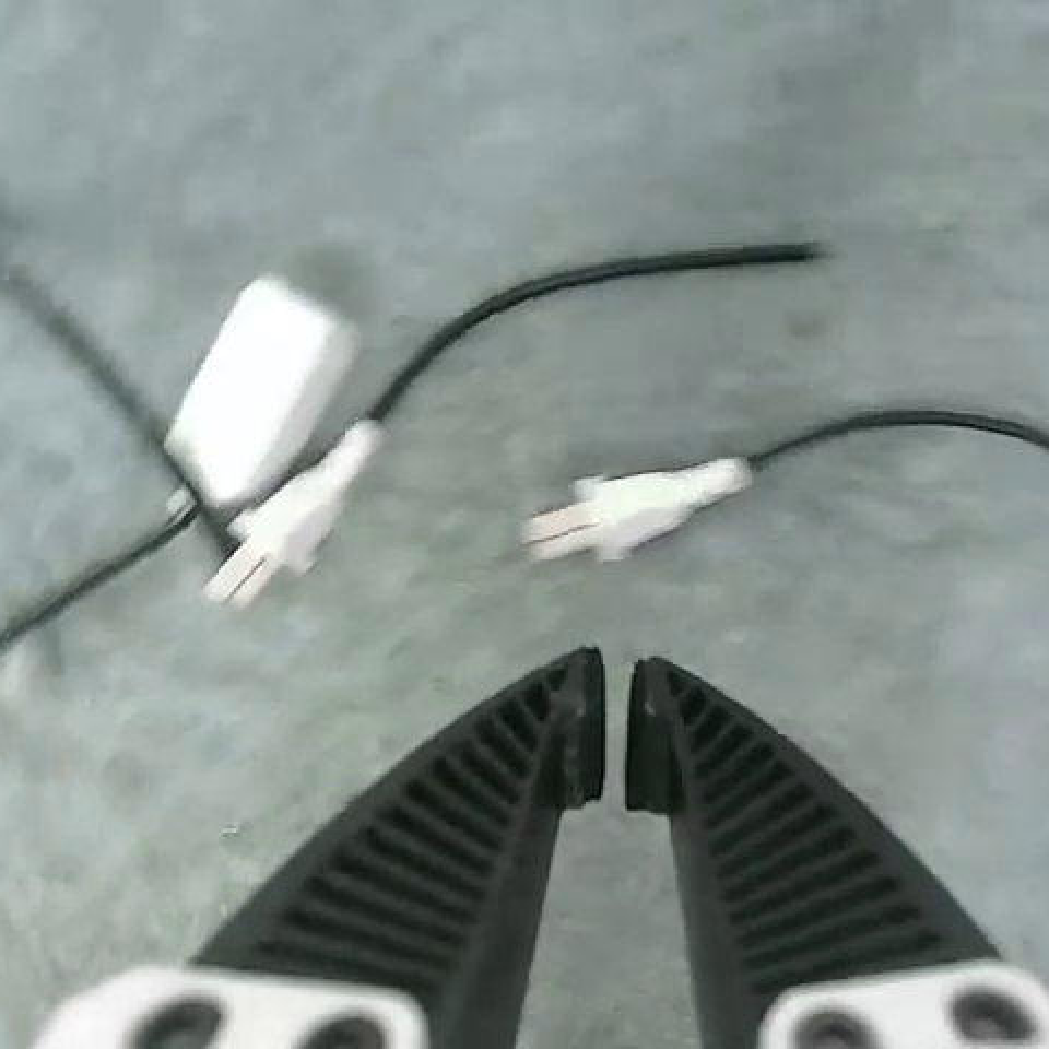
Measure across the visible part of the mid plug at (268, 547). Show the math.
Physical size ≈ 5.0 cm
Edge pixels: (207, 597), (357, 476)
Size in pixels = √((357 - 207)² + (597 - 476)²) = 193 px
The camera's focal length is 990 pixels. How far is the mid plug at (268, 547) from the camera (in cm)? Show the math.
Distance = focal length × physical size / size in pixels = 990 × 5.0 / 193 = 25.6 cm
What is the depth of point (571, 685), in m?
0.120
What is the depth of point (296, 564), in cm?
25.3
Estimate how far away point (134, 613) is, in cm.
25.3
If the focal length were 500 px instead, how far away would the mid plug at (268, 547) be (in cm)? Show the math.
Distance = focal length × physical size / size in pixels = 500 × 5.0 / 193 = 13.0 cm
